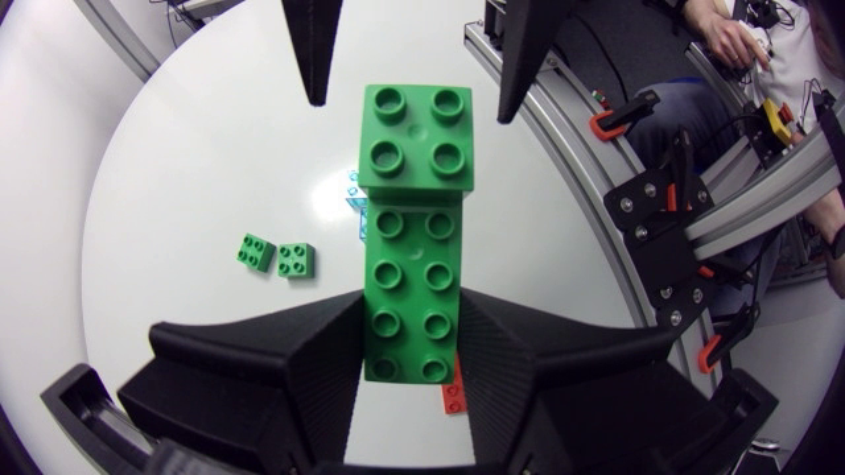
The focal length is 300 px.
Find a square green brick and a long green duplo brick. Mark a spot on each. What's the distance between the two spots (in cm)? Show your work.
Square green brick: pixel (417, 139), depth ~ 8.7 cm
Long green duplo brick: pixel (411, 297), depth ~ 9.0 cm
Difference across the image ~ 4.8 cm
Depth difference = 9.0 - 8.7 = 0.3 cm
Distance = sqrt(difference across the image**2 + depth difference**2) = sqrt(4.8**2 + 0.3**2) = 4.8 cm
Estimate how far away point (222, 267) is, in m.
0.29
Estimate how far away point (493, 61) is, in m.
0.32
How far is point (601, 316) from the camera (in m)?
0.23
